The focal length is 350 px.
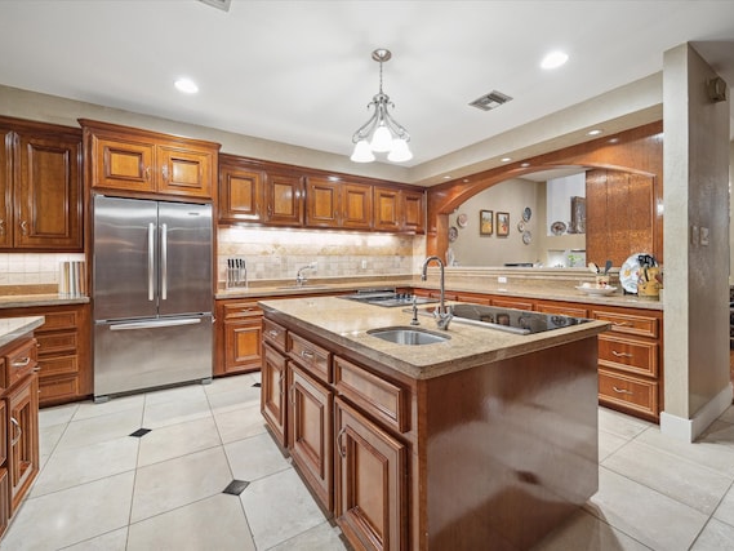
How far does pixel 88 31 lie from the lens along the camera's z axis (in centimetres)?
215

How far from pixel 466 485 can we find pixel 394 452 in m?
0.27

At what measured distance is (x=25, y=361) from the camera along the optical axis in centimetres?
166

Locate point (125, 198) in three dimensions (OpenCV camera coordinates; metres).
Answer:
(-2.15, -0.69, 3.05)

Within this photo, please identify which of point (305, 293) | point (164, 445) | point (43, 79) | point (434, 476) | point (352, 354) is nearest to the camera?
point (434, 476)

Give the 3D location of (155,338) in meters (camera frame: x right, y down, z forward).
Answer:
(-1.95, 0.58, 3.16)

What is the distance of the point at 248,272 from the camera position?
420cm

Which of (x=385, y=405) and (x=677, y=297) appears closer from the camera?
(x=385, y=405)

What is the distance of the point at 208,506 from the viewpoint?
1.70 meters

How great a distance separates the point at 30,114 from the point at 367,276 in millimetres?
3933

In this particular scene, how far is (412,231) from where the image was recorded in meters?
5.34

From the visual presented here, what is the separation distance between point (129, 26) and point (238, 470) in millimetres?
2759

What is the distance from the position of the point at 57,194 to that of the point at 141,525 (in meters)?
2.86

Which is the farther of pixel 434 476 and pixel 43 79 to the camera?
pixel 43 79

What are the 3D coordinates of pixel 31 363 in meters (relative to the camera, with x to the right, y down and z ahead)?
(-1.72, 0.45, 1.74)

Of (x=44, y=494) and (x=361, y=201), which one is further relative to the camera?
(x=361, y=201)

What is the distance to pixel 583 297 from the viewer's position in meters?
2.97

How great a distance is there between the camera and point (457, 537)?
1.13 meters

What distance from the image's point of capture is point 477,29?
2.20m

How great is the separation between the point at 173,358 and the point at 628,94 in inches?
178

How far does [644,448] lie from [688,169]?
72.0 inches

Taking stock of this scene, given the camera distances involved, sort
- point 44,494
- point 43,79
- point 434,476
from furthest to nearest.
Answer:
1. point 43,79
2. point 44,494
3. point 434,476

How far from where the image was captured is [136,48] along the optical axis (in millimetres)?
2328
